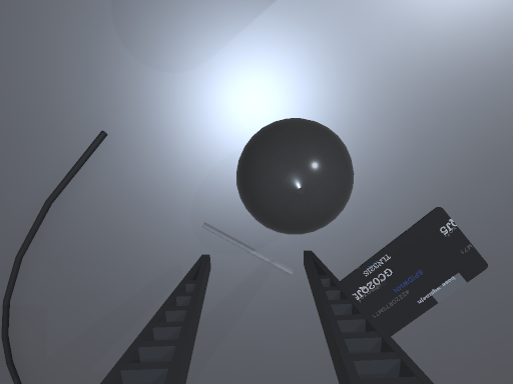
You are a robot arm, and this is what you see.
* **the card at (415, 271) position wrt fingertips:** Right by 99 mm; down by 22 mm; forward by 25 mm.
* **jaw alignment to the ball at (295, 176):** Right by 15 mm; up by 51 mm.
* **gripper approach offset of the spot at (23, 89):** 34 mm.
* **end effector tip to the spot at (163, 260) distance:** 67 mm.
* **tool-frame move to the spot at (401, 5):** Right by 74 mm; up by 127 mm; forward by 31 mm.
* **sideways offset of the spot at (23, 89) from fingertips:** Left by 127 mm.
